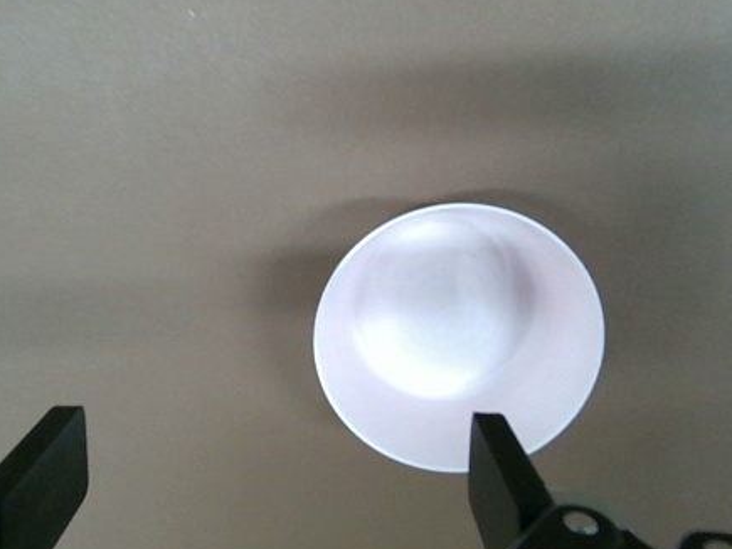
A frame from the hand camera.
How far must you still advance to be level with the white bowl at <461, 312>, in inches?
5.8 inches

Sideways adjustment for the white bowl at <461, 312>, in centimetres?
Right 7.8 centimetres

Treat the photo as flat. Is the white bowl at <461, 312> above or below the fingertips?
Above

